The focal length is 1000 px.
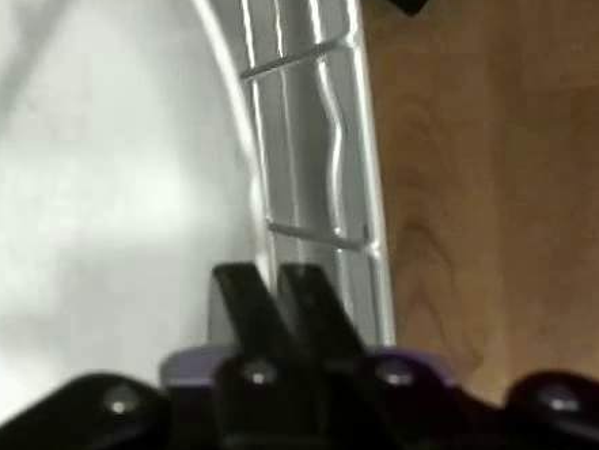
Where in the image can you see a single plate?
(71, 157)

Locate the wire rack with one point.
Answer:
(363, 117)

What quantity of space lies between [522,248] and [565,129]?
12.1 centimetres

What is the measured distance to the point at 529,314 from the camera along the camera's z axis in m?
1.032

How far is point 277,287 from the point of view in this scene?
6.37 inches

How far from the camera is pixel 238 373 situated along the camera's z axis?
0.425ft

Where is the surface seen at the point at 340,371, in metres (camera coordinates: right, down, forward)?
(0.005, 0.019, 0.134)

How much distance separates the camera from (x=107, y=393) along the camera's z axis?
117mm

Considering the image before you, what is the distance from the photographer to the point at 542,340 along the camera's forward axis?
3.399 ft

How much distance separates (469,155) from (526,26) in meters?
0.133

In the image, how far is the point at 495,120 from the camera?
3.327ft

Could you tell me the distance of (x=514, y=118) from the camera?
1.019 m

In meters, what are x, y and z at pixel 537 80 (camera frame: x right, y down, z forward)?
(0.220, -0.138, 1.022)

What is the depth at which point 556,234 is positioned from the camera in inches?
40.72
